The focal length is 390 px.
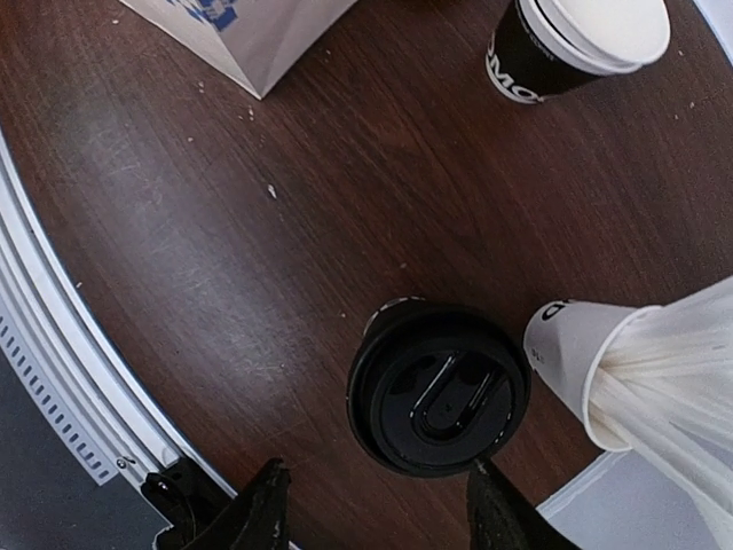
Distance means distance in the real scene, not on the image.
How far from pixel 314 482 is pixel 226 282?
177 mm

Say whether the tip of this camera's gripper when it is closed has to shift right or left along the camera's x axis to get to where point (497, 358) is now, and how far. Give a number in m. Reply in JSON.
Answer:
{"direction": "right", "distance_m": 0.051}

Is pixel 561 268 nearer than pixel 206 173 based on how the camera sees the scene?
No

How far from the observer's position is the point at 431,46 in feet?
0.852

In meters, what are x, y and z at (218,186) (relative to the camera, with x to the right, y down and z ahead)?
(-0.111, -0.062, 0.260)

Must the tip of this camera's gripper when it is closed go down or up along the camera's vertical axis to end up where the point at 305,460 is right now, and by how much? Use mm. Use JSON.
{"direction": "down", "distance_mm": 96}

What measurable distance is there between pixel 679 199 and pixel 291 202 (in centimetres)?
35.1

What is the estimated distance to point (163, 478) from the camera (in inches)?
10.72

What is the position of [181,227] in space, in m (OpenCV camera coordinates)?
(-0.140, -0.033, 0.261)

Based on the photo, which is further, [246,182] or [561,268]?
[561,268]

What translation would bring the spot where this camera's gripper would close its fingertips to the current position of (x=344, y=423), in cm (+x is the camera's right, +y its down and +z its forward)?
(-2.3, 6.1, 19.1)

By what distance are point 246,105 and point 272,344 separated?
0.175m

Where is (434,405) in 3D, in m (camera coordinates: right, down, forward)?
(0.027, 0.056, 0.158)

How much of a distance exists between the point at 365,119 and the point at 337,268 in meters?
0.108

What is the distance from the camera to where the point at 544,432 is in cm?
29.6

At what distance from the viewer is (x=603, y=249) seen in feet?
0.931

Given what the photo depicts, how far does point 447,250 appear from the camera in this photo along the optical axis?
0.275m

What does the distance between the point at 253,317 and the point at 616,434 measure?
252 mm

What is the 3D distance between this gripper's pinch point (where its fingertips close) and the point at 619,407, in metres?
0.151

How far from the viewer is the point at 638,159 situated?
0.915 feet

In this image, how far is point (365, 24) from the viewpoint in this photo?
10.03 inches

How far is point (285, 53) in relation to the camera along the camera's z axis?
229 mm

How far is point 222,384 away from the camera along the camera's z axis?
0.899ft

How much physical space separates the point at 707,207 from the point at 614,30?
265 millimetres

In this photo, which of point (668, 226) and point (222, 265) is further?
point (668, 226)
